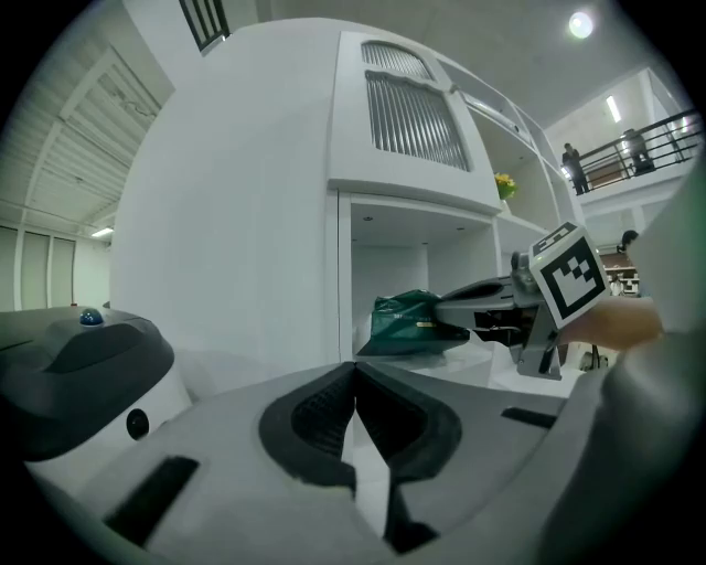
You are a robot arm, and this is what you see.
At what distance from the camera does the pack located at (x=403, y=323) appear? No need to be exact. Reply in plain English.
The depth is 20cm.
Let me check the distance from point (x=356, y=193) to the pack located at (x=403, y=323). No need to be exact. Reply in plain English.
18cm
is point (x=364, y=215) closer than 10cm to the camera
Nope.
